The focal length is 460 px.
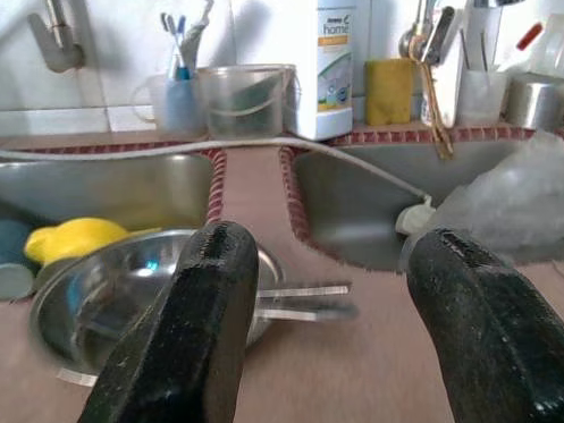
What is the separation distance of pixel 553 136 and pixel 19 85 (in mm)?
693

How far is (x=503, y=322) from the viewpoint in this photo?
64 mm

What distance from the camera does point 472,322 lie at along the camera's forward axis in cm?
7.1

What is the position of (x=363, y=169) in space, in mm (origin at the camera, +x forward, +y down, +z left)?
(608, -56, -109)

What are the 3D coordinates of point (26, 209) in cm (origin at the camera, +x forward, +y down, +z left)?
(61.6, -0.3, 33.7)

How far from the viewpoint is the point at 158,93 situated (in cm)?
59.0

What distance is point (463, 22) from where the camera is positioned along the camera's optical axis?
561 millimetres

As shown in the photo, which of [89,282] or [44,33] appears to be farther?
[44,33]

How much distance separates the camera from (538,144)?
1.823 ft

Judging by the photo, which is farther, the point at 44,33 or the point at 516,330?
the point at 44,33

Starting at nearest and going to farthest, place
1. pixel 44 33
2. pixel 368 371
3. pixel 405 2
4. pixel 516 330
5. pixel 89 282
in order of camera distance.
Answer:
1. pixel 516 330
2. pixel 368 371
3. pixel 89 282
4. pixel 44 33
5. pixel 405 2

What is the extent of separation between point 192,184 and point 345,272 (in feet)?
1.082

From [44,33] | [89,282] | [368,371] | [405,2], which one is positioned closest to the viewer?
[368,371]

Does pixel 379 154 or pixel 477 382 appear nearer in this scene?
pixel 477 382

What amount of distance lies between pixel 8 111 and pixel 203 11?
32.3 cm

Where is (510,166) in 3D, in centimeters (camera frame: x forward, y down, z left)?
(57.4, -5.9, -29.4)

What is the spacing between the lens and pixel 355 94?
65.5cm

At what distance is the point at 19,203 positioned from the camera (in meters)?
0.612

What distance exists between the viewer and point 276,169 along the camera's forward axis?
50.6cm

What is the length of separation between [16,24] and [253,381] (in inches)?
22.98

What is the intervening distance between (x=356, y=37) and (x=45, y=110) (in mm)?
443

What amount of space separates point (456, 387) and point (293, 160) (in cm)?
50.4

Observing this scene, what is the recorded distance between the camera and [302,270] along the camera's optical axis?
0.325 m
